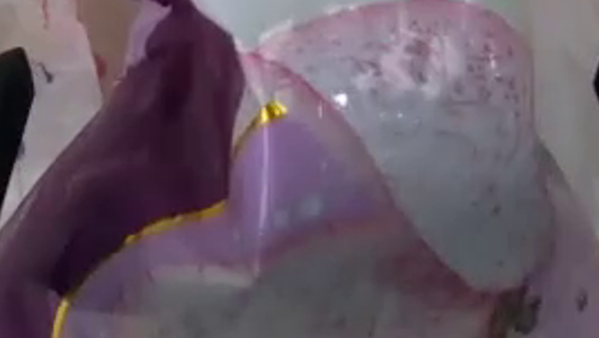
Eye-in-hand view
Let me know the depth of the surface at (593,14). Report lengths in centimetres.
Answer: 17.1 cm.
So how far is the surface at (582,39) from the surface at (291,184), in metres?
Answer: 0.118 m.
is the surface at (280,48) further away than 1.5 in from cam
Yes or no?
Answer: Yes.
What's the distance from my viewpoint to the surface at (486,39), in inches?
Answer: 3.3 in.
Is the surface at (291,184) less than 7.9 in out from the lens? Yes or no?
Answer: Yes.
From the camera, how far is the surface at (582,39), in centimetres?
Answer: 17.3 cm.
